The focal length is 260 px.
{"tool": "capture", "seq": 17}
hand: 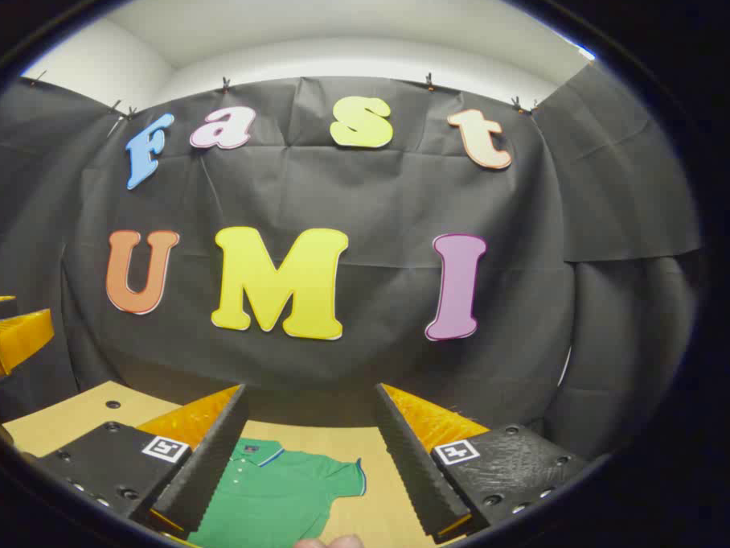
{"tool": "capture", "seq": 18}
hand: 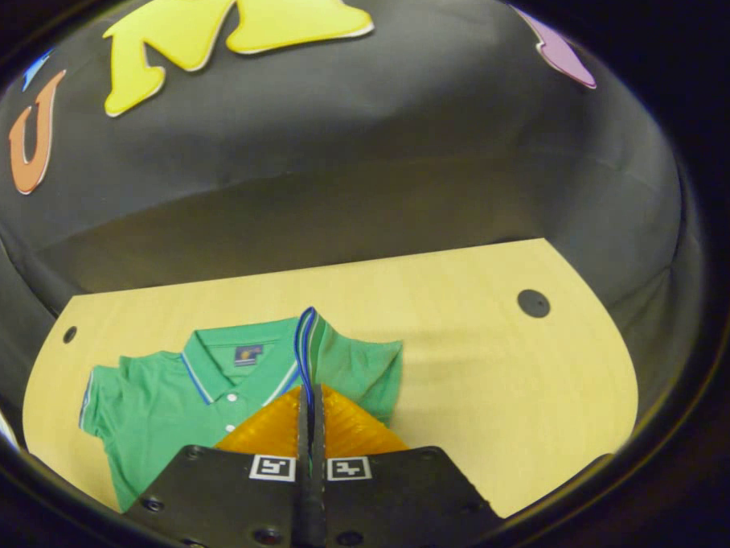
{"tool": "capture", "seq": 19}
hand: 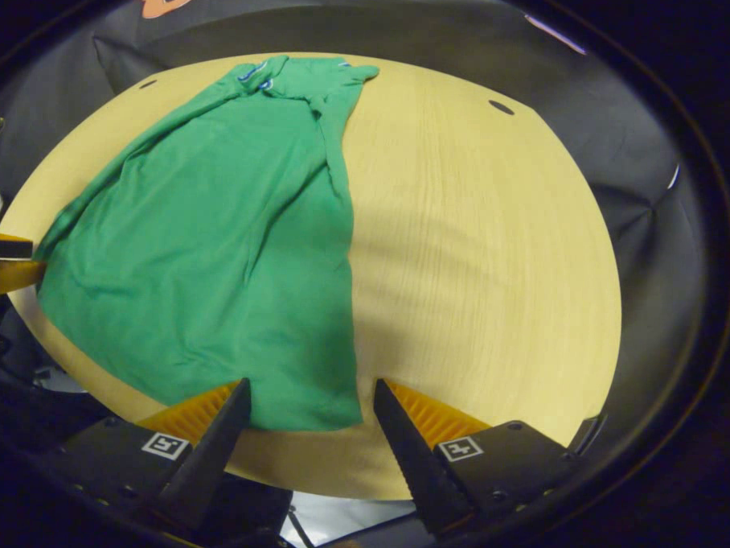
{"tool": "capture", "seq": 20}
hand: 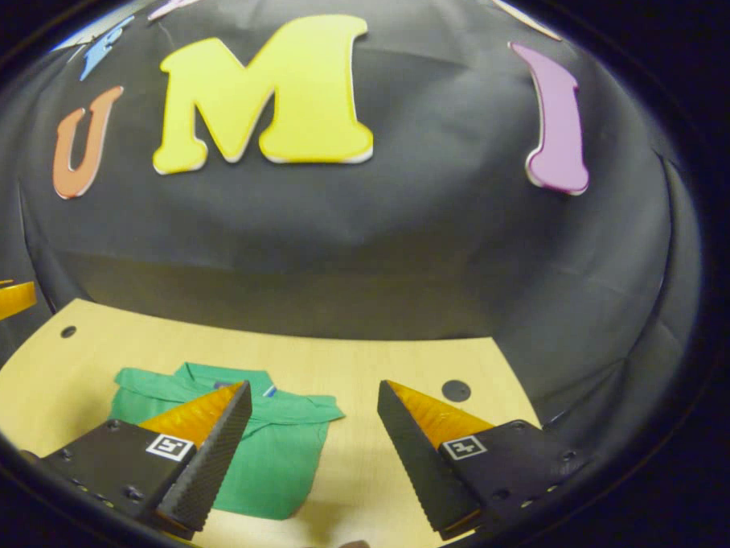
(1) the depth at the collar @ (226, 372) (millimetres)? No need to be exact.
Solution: Depth: 351 millimetres.
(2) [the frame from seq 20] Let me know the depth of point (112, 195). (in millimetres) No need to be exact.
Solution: Depth: 274 millimetres.
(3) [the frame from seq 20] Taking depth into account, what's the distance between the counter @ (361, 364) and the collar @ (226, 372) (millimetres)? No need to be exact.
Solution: ~234 millimetres
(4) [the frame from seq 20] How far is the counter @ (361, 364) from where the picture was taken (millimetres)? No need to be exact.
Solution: 428 millimetres from the camera.
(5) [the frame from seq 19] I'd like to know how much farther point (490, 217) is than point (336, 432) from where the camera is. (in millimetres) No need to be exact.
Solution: It's 76 millimetres farther away.
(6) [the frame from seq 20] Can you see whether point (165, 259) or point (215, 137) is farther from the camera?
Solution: The farther one is point (165, 259).
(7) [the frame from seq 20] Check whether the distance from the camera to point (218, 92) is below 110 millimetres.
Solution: No.
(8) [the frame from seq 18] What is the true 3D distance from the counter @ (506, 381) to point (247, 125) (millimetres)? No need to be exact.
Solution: Straight line: 413 millimetres.
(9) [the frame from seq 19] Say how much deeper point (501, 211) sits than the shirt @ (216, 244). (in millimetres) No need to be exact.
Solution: 55 millimetres.
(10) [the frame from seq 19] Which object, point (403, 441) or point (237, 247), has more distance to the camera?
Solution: Point (237, 247) is the farther one.
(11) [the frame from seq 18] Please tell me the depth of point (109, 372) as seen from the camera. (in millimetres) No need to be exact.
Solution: 207 millimetres or so.
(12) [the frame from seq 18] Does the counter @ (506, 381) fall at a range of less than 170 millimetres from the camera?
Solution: No.
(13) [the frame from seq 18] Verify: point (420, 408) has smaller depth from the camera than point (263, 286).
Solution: Yes.
